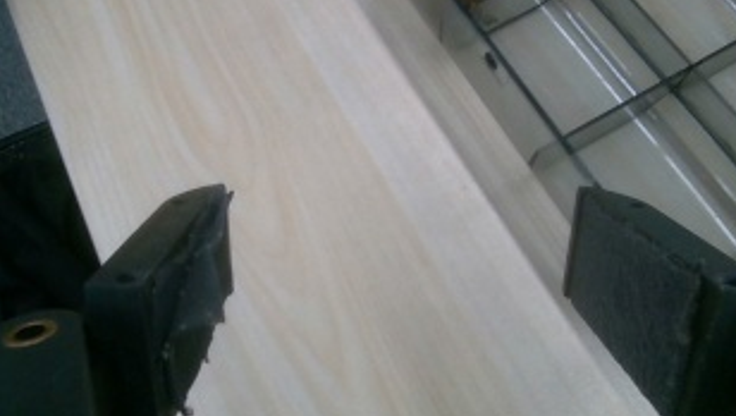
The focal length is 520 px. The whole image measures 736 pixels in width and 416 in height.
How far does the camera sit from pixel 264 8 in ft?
0.724

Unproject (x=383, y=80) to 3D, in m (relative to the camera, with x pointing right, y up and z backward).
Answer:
(0.006, 0.051, -0.207)

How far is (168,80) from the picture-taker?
21.5 cm

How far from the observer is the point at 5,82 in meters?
0.950

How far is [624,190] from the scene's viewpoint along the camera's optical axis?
0.188 m

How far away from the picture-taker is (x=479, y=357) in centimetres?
17.7

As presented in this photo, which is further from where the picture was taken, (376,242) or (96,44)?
(96,44)

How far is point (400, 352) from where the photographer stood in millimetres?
179

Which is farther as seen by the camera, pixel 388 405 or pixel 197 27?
pixel 197 27

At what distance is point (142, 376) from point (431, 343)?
12.5cm

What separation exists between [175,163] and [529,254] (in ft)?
0.454

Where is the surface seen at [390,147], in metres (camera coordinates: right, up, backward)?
(0.009, 0.023, -0.199)

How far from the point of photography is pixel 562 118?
0.197 m

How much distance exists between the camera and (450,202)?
19.2 centimetres

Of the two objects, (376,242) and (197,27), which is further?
(197,27)

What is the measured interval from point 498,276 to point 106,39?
0.193 meters
